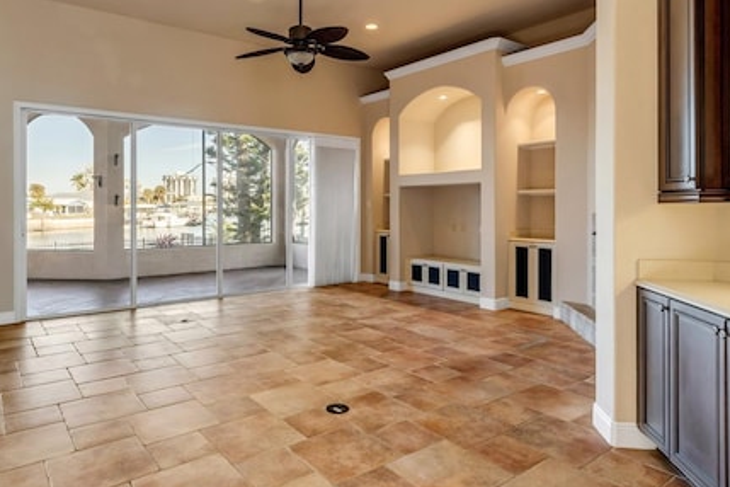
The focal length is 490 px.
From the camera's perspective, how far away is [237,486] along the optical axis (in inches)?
97.9

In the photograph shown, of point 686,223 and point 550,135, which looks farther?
point 550,135

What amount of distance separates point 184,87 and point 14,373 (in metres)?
4.13

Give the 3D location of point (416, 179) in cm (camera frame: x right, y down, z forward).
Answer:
(76, -99, 751)

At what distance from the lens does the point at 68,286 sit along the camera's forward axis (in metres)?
6.95

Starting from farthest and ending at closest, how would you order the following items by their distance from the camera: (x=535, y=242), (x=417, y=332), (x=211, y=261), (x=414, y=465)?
(x=211, y=261)
(x=535, y=242)
(x=417, y=332)
(x=414, y=465)

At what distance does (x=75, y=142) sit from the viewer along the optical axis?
5.94 meters

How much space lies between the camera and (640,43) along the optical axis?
9.32 feet

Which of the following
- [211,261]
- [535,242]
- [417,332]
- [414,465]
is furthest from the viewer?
[211,261]

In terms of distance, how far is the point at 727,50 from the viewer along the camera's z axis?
2504 mm

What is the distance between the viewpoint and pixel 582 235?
5.90m

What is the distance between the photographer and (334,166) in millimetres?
8243

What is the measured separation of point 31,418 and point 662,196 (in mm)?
4071

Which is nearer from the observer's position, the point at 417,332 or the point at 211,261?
the point at 417,332

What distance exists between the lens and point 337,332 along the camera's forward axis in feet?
17.5

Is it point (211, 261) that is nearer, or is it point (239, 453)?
point (239, 453)

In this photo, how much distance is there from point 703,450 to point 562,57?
4.80 m

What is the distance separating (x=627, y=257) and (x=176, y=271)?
6.51 m

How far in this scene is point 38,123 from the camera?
563 cm

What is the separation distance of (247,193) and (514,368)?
4.77 meters

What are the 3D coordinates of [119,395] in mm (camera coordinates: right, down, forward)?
(-1772, 1089, 3539)

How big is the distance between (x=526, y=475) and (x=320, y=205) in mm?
5891

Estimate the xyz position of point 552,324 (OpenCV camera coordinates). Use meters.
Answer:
(2.12, 0.90, 5.83)
